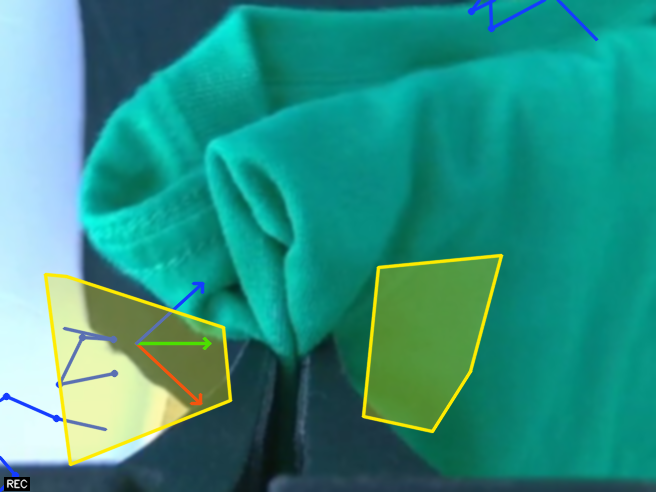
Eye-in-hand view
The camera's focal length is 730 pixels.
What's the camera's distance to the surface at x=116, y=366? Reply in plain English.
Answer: 485mm from the camera.
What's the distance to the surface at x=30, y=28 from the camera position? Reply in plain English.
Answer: The depth is 393mm.
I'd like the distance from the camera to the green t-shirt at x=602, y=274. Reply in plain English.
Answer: Maybe 176mm.
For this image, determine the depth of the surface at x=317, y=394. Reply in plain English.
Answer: Close to 102mm.
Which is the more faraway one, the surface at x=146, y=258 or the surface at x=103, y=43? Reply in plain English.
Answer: The surface at x=103, y=43 is the more distant one.
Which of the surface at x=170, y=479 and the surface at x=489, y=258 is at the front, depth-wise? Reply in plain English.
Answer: The surface at x=170, y=479 is closer.
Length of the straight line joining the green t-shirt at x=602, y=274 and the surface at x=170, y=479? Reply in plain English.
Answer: Straight line: 133mm.
